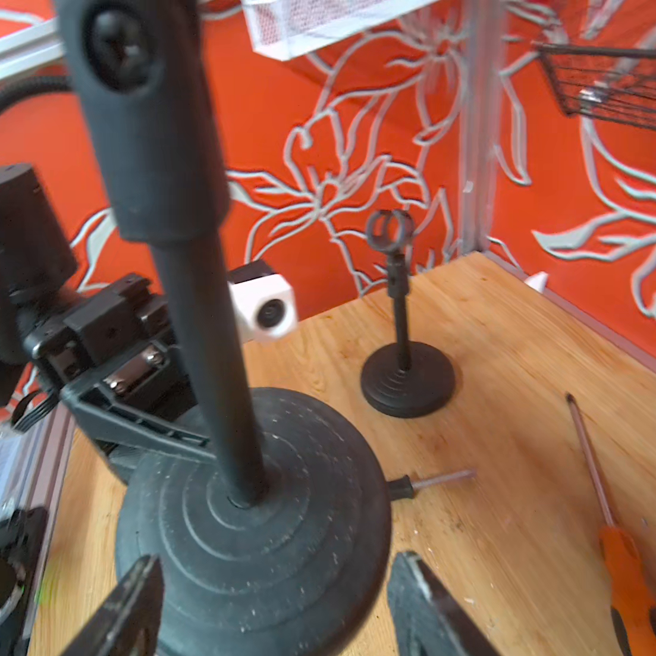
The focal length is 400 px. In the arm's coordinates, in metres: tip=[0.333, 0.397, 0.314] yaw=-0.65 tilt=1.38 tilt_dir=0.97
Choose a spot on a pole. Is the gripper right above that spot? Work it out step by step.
Pole: at (208, 345)
Going straight down, the gripper lands at: (313, 645)
Offset right in the image ≈ -0.006 m
Offset up in the image ≈ 0.027 m
Image right, in the arm's axes = (cos(yaw), sin(yaw)) = (cos(-0.65), sin(-0.65)) = (0.796, -0.605)
Image up, in the arm's axes = (-sin(yaw), cos(yaw)) = (0.605, 0.796)
Move = offset right · image right + offset up · image up = -0.006 · (0.796, -0.605) + 0.027 · (0.605, 0.796) = (0.012, 0.025) m
Goal = tip + move = (0.333, 0.397) + (0.012, 0.025) = (0.345, 0.422) m
Distance to move = √(0.012² + 0.025²) = 0.028 m
Lined up (within 0.02 m)? 0.028 ≥ 0.02, so no
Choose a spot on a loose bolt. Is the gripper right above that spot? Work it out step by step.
Loose bolt: at (431, 482)
Going straight down, the gripper lands at: (313, 645)
Offset right in the image ≈ 0.092 m
Offset up in the image ≈ 0.203 m
Image right, in the arm's axes = (cos(yaw), sin(yaw)) = (cos(-0.65), sin(-0.65)) = (0.796, -0.605)
Image up, in the arm's axes = (-sin(yaw), cos(yaw)) = (0.605, 0.796)
Move = offset right · image right + offset up · image up = 0.092 · (0.796, -0.605) + 0.203 · (0.605, 0.796) = (0.196, 0.106) m
Goal = tip + move = (0.333, 0.397) + (0.196, 0.106) = (0.529, 0.503) m
Distance to move = √(0.196² + 0.106²) = 0.223 m
Lined up (within 0.02 m)? 0.223 ≥ 0.02, so no
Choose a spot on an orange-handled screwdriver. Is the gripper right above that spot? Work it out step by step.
Orange-handled screwdriver: at (628, 587)
Going straight down, the gripper lands at: (313, 645)
Offset right in the image ≈ 0.200 m
Offset up in the image ≈ 0.089 m
Image right, in the arm's axes = (cos(yaw), sin(yaw)) = (cos(-0.65), sin(-0.65)) = (0.796, -0.605)
Image up, in the arm's axes = (-sin(yaw), cos(yaw)) = (0.605, 0.796)
Move = offset right · image right + offset up · image up = 0.200 · (0.796, -0.605) + 0.089 · (0.605, 0.796) = (0.213, -0.050) m
Goal = tip + move = (0.333, 0.397) + (0.213, -0.050) = (0.546, 0.347) m
Distance to move = √(0.213² + (-0.050)²) = 0.219 m
Lined up (within 0.02 m)? 0.219 ≥ 0.02, so no
